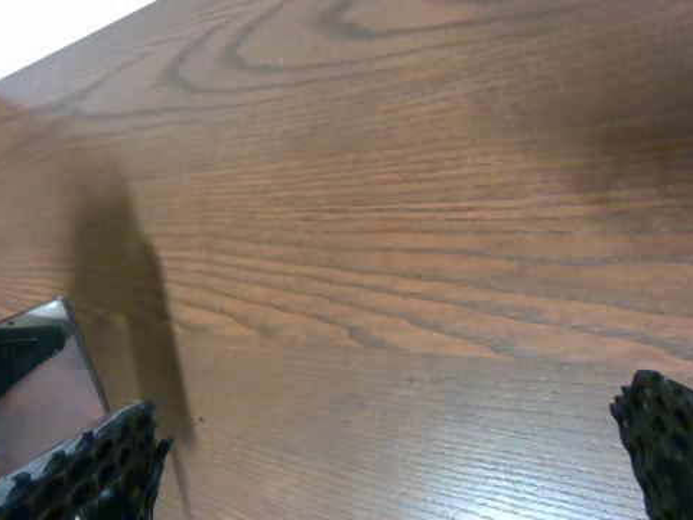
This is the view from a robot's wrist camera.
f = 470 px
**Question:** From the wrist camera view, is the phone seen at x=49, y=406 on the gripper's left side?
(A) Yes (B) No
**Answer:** A

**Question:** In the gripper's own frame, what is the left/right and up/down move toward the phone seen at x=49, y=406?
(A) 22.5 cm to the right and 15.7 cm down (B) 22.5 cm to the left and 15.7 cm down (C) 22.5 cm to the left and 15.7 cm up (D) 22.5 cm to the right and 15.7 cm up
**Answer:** B

